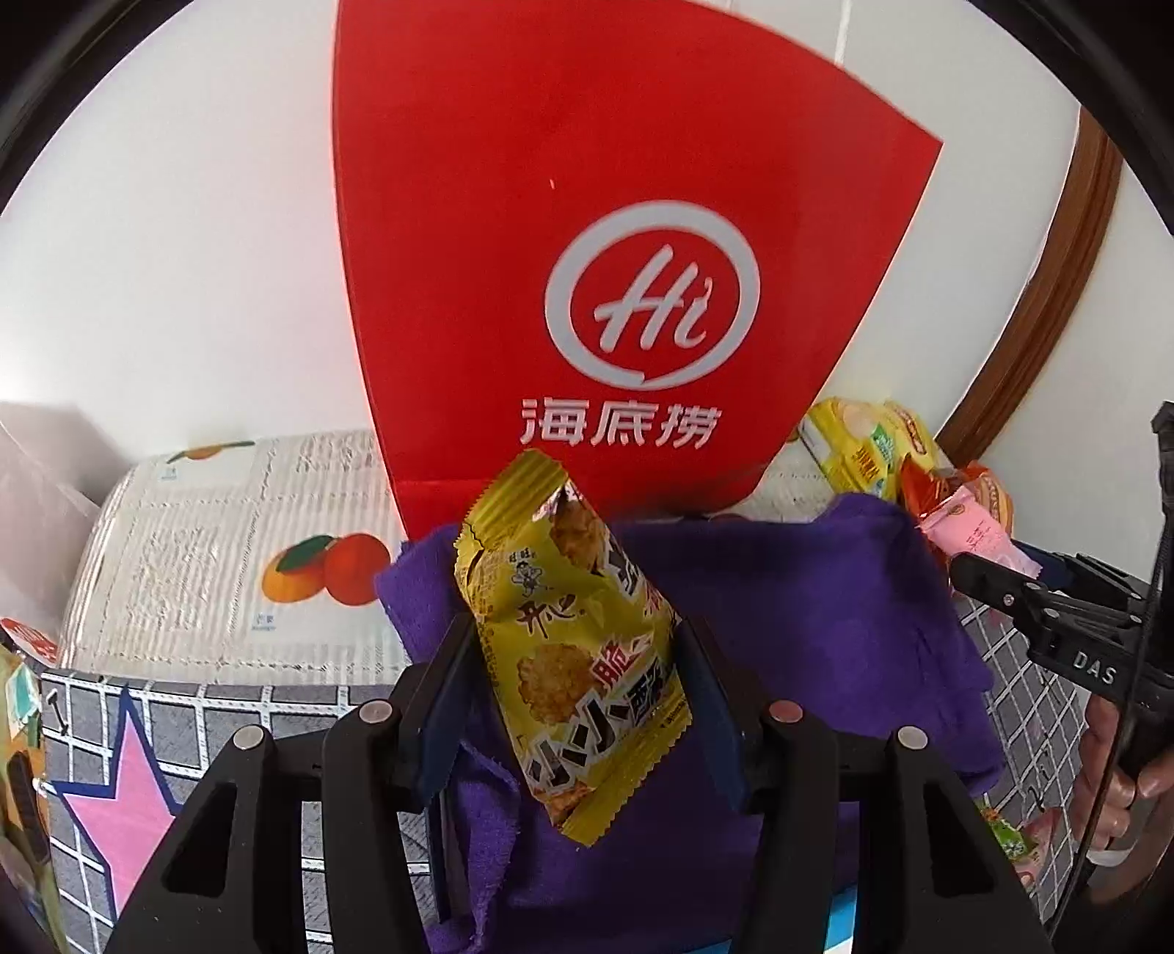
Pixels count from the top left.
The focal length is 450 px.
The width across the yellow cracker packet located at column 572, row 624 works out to 4.7 cm.
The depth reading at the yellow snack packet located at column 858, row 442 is 31.7 cm.
